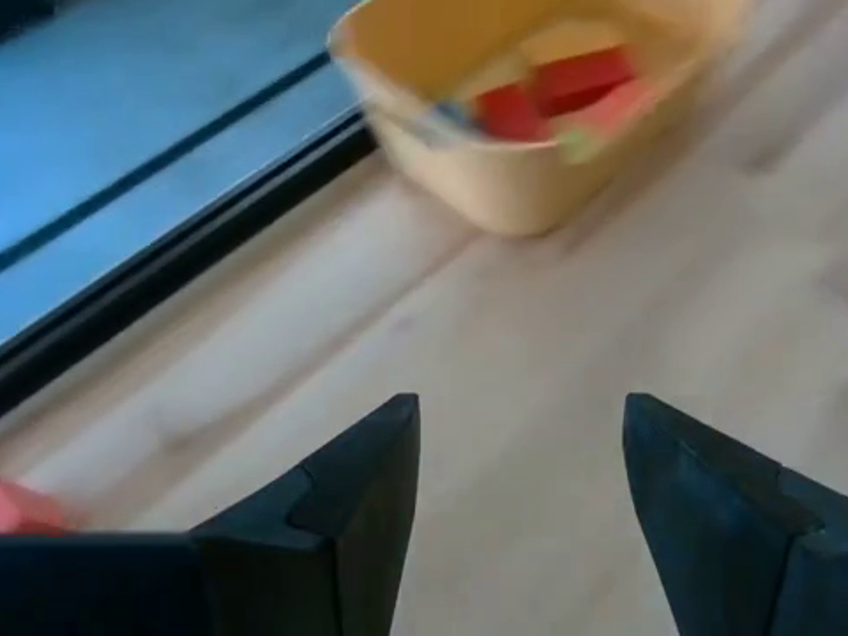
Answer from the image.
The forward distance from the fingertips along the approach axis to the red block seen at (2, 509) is 9.0 centimetres.
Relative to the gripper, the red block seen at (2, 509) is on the left.
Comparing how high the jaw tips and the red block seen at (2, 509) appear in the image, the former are higher.
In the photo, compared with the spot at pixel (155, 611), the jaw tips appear higher.
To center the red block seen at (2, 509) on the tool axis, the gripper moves 19.9 centimetres left and 9.2 centimetres down.
